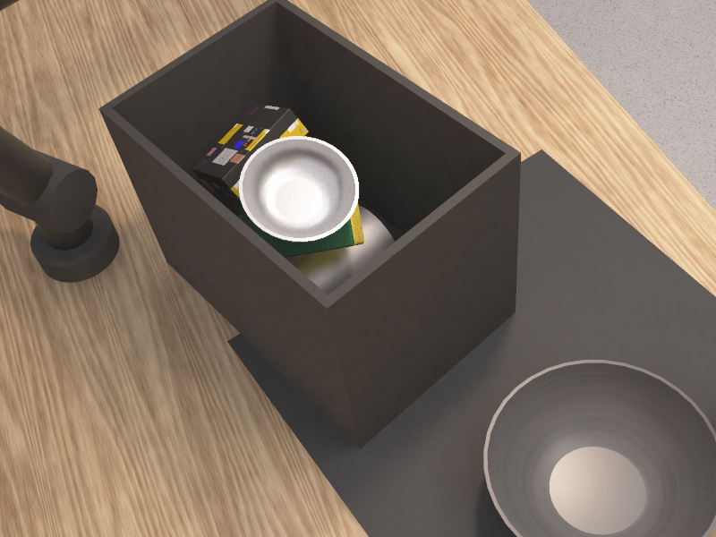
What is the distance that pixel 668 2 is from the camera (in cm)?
250.0

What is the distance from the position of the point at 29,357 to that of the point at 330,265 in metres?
0.32

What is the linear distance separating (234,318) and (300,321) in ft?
0.60

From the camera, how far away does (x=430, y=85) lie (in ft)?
3.69

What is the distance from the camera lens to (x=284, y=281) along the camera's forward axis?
0.72 m

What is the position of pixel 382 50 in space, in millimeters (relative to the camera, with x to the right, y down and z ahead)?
(30, -262, 1170)

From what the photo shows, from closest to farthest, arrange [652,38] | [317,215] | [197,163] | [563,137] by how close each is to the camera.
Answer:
1. [317,215]
2. [197,163]
3. [563,137]
4. [652,38]

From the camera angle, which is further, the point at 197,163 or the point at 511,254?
the point at 197,163

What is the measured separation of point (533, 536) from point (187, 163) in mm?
465

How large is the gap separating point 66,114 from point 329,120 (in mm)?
382

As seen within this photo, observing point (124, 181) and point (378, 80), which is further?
point (124, 181)

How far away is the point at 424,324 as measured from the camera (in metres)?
0.80

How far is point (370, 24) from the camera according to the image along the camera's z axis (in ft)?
3.94

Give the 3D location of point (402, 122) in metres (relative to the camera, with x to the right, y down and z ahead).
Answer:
(0.039, -0.128, 0.848)

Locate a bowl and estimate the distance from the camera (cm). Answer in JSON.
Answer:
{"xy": [601, 456], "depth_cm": 82.4}

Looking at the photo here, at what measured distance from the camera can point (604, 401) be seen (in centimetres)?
83.1

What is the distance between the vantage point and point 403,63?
3.781 ft

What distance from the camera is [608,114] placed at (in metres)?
1.07
